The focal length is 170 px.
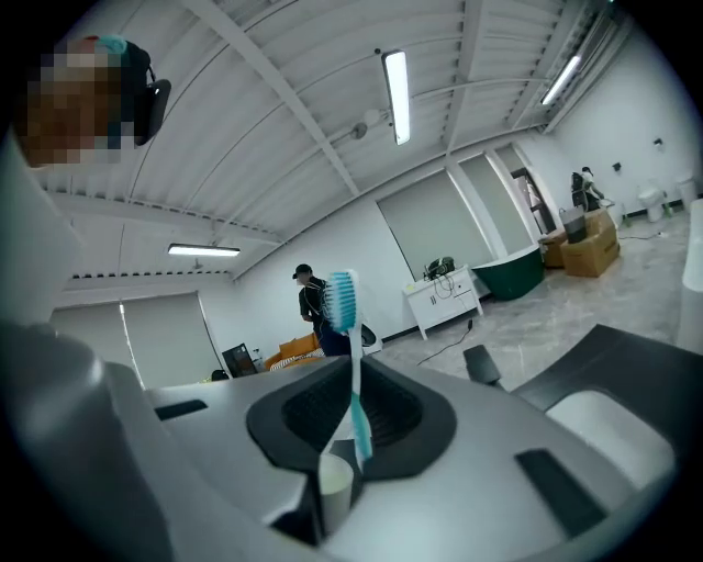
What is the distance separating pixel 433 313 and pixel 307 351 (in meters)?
2.47

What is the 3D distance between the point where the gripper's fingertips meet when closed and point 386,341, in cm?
310.8

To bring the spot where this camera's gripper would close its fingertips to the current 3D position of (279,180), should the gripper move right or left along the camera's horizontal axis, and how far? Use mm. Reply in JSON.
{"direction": "left", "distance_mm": 1049}

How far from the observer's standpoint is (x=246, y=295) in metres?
3.72

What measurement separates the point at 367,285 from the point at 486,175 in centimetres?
323.3

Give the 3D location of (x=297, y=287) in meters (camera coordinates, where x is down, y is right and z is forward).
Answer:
(0.223, -1.271, 3.374)

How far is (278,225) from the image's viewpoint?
297.5 cm

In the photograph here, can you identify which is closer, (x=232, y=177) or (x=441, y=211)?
(x=232, y=177)

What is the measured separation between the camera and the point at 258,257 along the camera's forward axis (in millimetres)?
3466

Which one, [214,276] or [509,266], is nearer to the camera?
[509,266]

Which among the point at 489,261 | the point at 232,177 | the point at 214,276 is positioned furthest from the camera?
the point at 214,276

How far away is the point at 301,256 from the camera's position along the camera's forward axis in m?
3.35

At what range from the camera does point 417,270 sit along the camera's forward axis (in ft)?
9.45

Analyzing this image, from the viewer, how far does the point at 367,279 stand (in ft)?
9.97

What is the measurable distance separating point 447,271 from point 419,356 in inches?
50.18

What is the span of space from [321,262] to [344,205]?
1228 mm

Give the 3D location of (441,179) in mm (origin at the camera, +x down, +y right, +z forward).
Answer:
(-1869, 1607, 2731)

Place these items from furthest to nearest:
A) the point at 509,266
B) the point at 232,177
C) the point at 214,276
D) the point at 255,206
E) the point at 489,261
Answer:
the point at 214,276 → the point at 489,261 → the point at 255,206 → the point at 509,266 → the point at 232,177

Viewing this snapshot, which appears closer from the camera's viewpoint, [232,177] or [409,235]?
[232,177]

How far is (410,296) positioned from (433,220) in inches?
60.51

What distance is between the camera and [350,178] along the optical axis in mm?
2335

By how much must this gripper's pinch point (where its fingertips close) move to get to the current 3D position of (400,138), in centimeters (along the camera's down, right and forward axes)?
(-173.2, 52.9, 153.9)

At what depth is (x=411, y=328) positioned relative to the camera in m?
2.84

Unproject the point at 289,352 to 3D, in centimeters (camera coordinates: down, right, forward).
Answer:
(164.5, -146.0, 323.3)

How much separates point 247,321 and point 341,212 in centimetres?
351.0

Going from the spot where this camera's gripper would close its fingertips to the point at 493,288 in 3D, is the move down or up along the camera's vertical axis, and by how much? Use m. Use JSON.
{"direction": "down", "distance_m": 0.127}

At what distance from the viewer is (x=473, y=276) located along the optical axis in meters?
2.47
